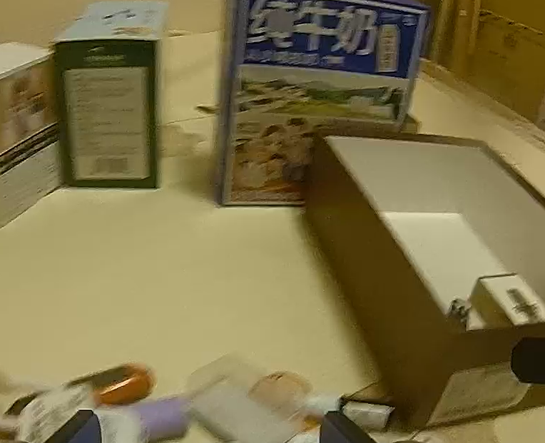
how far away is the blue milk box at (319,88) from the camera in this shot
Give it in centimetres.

about 60.6 cm

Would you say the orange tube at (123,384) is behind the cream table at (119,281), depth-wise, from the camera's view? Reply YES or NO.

NO

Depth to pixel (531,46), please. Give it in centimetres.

about 115.5 cm

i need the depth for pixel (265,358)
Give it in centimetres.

about 46.6 cm

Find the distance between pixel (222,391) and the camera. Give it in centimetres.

about 42.6 cm

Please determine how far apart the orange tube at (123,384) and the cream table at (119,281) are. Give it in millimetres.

about 158 mm

